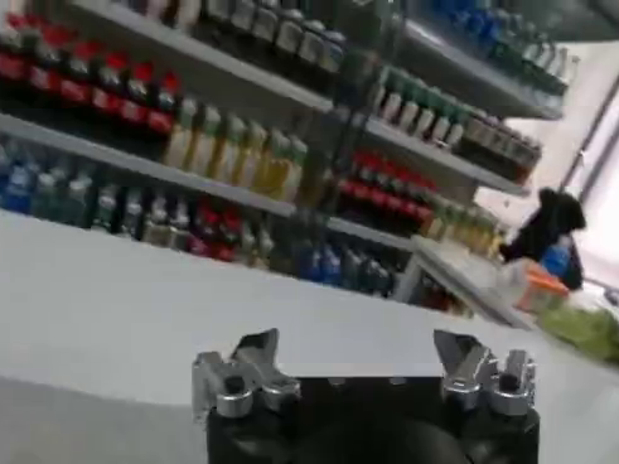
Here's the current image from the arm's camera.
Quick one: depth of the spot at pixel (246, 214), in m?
1.53 m.

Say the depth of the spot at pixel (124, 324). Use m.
0.39 m.

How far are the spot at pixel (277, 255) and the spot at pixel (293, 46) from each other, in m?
0.68 m.

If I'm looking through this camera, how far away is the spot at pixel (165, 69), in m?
1.42 m.

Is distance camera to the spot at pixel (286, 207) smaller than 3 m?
Yes.

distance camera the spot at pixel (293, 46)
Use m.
1.27 m.

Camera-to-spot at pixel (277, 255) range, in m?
1.46 m.

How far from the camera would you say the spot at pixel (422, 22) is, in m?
1.41 m.

